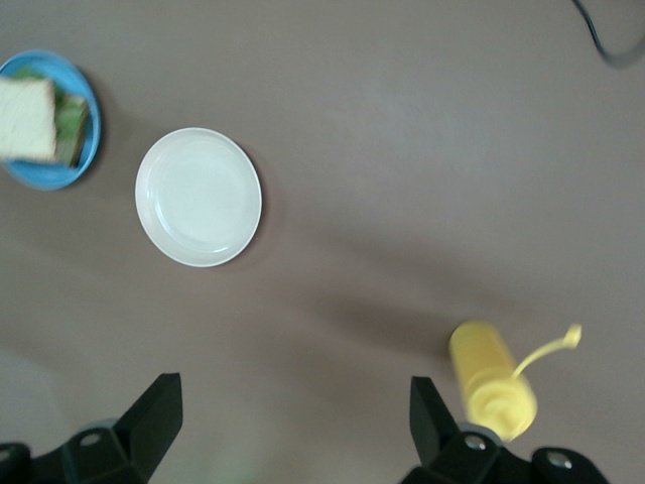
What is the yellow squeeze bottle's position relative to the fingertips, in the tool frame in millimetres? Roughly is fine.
Roughly 147 millimeters right, 78 millimeters down and 125 millimeters forward.

